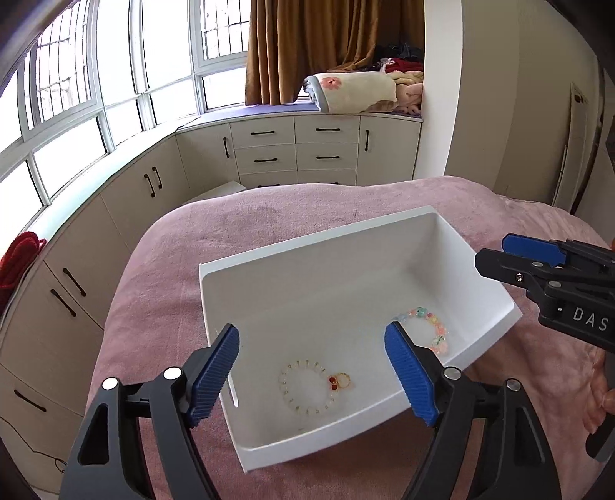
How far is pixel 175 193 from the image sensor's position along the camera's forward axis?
1.152 meters

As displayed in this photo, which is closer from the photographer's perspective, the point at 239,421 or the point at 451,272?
the point at 239,421

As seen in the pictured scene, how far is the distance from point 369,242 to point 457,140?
100.7 cm

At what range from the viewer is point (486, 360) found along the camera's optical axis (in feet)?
0.736

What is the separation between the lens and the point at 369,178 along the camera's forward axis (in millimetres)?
1347

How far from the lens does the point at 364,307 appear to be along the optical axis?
0.297 meters

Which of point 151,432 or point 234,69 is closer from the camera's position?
point 151,432

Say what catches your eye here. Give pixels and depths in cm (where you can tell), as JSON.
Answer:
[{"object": "multicoloured bead bracelet", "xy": [431, 327]}, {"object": "red charm", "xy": [308, 389], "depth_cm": 23.0}, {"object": "white bin", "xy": [269, 265], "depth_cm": 23.0}]

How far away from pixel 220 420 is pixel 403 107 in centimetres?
150.1

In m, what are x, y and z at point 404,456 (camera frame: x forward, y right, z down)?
(0.169, 0.097, 0.196)

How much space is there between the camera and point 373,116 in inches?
41.60

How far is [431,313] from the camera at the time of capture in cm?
28.5

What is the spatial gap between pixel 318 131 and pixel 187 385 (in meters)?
1.319

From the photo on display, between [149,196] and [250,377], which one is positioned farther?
[149,196]

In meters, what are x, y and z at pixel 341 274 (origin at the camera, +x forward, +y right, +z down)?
(0.284, 0.038, 0.010)

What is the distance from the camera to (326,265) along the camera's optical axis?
261 millimetres

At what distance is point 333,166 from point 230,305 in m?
1.231

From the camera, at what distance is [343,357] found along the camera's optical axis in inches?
9.98
